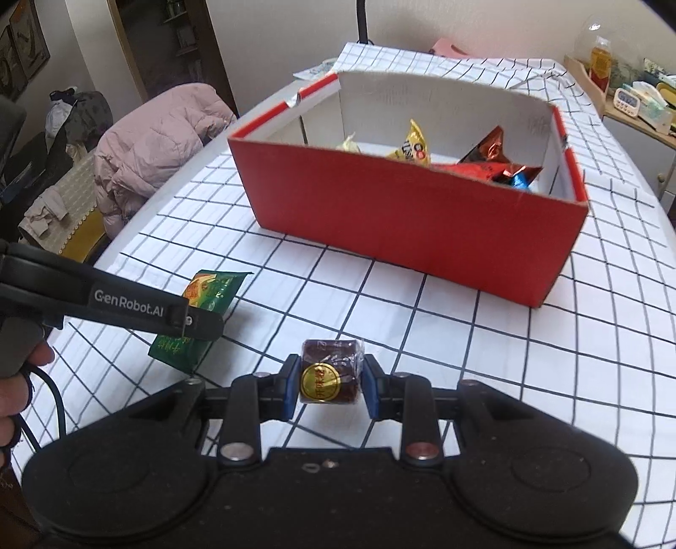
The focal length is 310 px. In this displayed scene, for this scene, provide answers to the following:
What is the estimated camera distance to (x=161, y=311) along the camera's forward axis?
117mm

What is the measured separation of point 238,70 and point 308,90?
102.2 centimetres

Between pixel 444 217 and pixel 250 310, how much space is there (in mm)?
169

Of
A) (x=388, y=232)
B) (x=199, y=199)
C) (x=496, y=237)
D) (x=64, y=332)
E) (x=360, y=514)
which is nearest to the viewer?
(x=360, y=514)

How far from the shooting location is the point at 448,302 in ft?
0.776

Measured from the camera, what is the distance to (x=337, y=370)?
13.6 cm

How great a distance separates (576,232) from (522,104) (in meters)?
0.212

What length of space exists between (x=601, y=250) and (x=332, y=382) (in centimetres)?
31.3

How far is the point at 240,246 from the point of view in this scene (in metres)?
0.310

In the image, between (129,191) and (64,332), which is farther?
(129,191)

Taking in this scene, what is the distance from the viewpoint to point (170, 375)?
227 mm

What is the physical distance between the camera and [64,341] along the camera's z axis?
0.264 meters

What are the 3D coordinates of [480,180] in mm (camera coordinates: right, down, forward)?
(84, -61, 158)

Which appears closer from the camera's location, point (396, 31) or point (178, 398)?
point (178, 398)

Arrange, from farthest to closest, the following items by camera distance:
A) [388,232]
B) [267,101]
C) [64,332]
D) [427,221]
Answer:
[267,101], [64,332], [388,232], [427,221]

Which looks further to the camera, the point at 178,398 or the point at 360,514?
the point at 178,398

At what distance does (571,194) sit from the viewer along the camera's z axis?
160 mm

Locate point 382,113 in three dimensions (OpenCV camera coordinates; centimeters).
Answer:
(6.5, -22.5, 35.9)

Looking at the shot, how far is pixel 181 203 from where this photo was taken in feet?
1.258

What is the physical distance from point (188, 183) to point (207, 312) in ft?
1.093

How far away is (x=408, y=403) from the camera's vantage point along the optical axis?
0.261 feet

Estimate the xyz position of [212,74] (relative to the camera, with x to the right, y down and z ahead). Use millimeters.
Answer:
(-1060, -1888, 2162)

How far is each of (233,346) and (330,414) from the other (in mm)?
96
